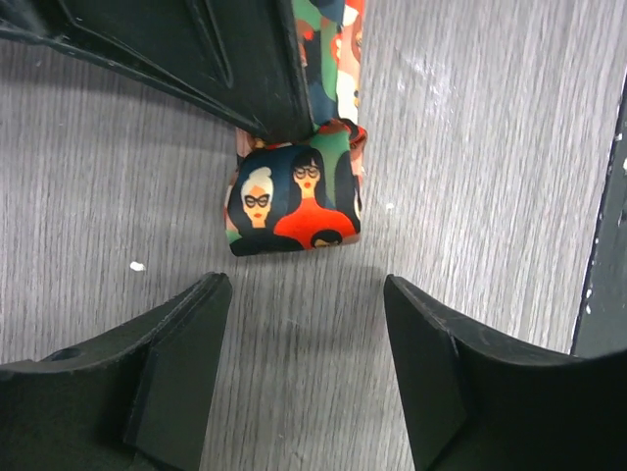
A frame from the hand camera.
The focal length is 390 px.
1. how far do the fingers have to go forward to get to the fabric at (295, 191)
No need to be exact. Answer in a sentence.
The fabric is 1 centimetre ahead.
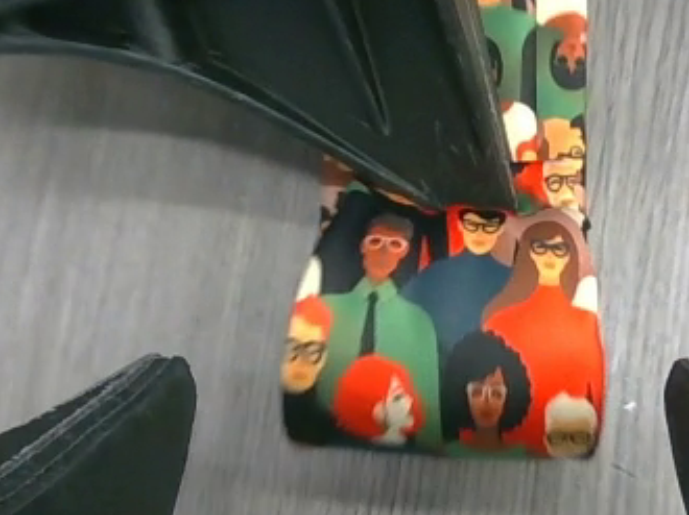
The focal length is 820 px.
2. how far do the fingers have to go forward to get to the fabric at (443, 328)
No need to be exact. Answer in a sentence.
The fabric is 2 centimetres ahead.
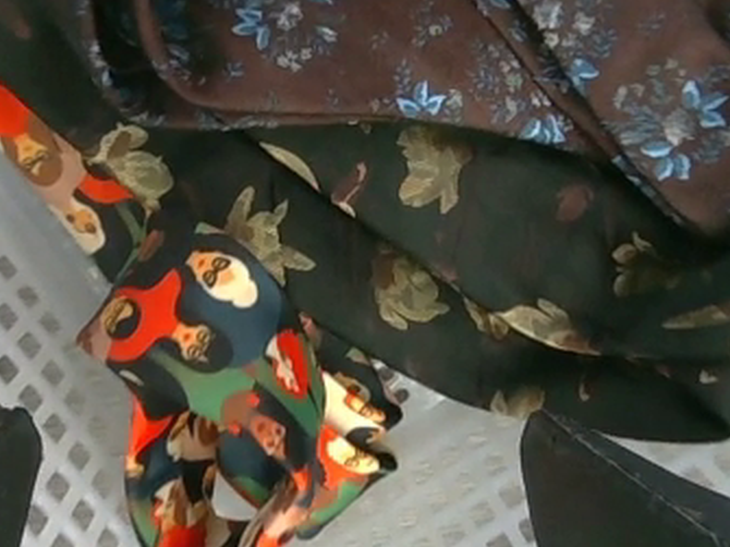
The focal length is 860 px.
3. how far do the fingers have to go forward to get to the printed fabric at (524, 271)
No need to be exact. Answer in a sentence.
The printed fabric at (524, 271) is 8 centimetres ahead.
